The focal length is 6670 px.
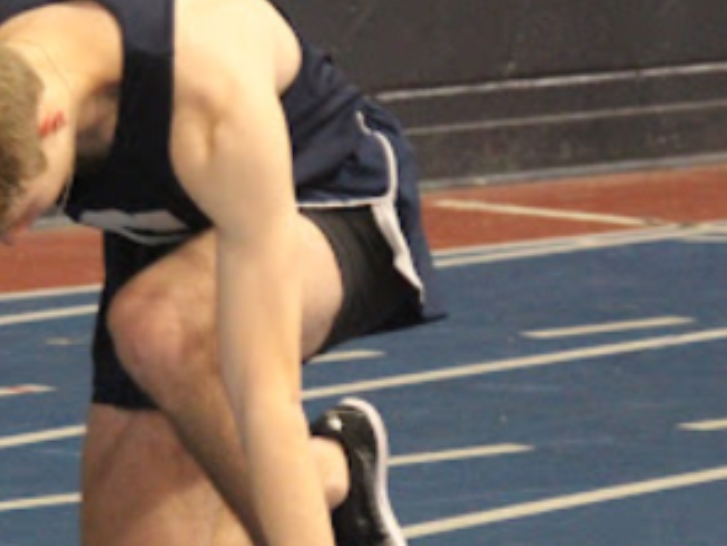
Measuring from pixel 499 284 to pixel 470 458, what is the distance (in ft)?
14.7

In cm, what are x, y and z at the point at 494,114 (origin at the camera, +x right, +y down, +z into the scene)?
(44, -53, 2241)

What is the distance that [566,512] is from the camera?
39.7ft

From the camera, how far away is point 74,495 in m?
12.6

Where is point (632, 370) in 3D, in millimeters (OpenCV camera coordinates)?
(606, 219, 15039)

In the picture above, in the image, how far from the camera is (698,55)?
23.2 metres

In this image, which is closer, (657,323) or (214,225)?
(214,225)

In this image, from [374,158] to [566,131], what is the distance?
12644 millimetres

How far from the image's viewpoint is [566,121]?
22.7 m

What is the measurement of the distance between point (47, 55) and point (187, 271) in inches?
36.2

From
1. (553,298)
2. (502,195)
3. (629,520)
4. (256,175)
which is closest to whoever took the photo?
(256,175)

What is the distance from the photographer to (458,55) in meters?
22.2

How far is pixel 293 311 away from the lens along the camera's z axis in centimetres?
868

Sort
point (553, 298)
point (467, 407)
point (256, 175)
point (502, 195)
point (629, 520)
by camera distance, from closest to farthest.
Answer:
point (256, 175) → point (629, 520) → point (467, 407) → point (553, 298) → point (502, 195)

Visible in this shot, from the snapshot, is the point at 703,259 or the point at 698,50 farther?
the point at 698,50

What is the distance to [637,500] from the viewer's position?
12.3 m

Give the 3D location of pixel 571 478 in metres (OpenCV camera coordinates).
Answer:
(0.39, 0.39, 12.69)

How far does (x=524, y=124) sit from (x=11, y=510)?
1030 centimetres

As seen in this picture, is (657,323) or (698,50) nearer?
(657,323)

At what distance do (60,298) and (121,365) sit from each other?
7631mm

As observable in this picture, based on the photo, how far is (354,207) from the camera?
32.8 ft

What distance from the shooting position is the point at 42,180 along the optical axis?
26.4ft

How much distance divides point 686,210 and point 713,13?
2.74 m
